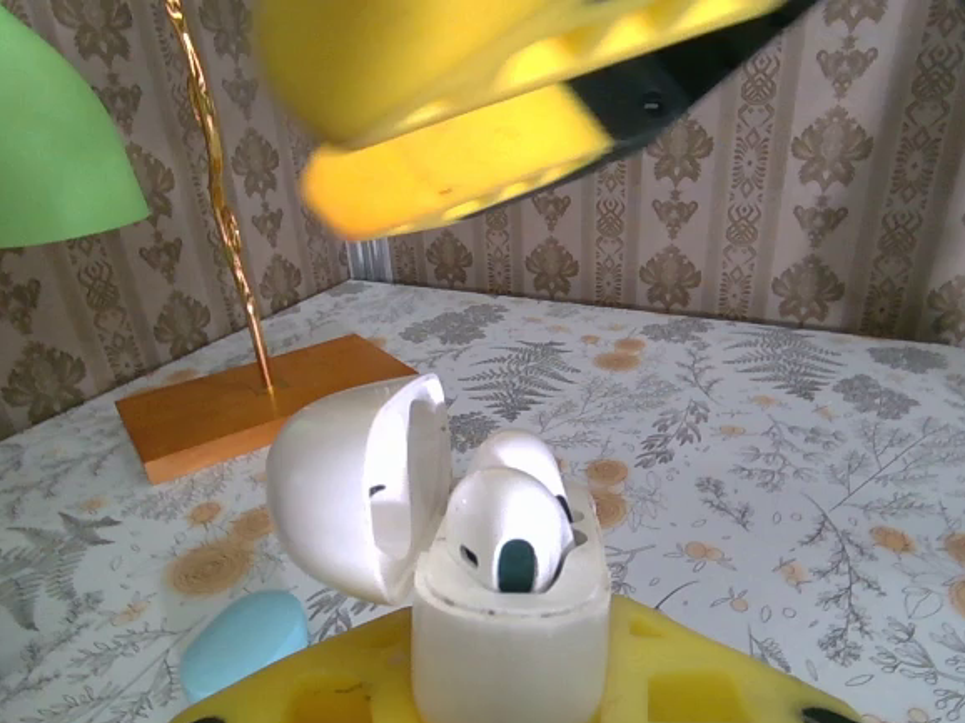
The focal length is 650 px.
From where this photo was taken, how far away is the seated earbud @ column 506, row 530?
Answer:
~0.06 m
